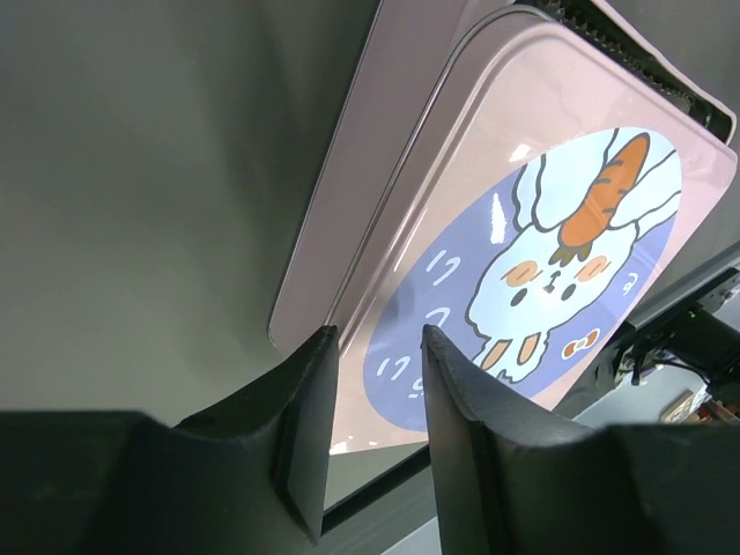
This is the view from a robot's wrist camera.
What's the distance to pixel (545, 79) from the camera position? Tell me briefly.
It's about 11.9 cm away.
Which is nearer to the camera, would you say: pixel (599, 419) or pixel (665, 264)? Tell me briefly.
The closer one is pixel (665, 264).
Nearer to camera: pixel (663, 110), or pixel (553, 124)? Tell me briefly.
The closer one is pixel (553, 124).
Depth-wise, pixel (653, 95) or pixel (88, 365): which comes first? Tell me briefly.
pixel (653, 95)
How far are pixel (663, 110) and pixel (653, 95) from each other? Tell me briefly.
Somewhere around 1.1 cm.
